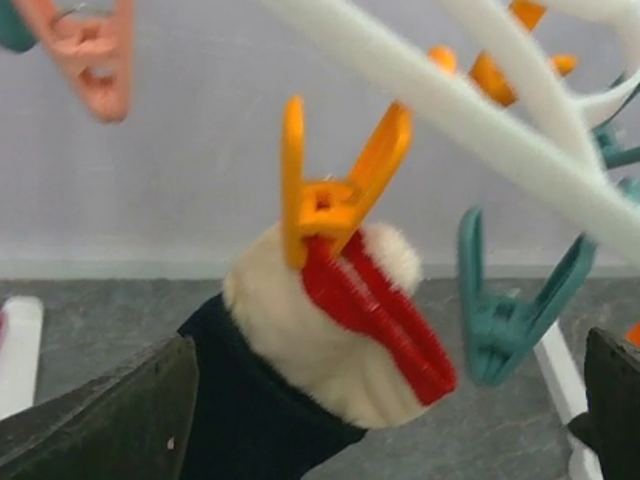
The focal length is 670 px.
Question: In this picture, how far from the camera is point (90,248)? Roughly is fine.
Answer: Point (90,248) sits about 63 cm away.

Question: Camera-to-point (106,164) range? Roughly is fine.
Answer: It's 57 cm away.

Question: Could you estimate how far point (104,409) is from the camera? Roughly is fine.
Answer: About 11 cm.

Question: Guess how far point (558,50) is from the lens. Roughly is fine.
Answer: Estimated at 57 cm.

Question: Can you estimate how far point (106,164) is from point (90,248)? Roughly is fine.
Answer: 10 cm or so.

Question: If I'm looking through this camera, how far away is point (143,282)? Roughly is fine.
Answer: The depth is 63 cm.

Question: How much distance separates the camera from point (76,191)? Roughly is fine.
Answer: The depth is 58 cm.

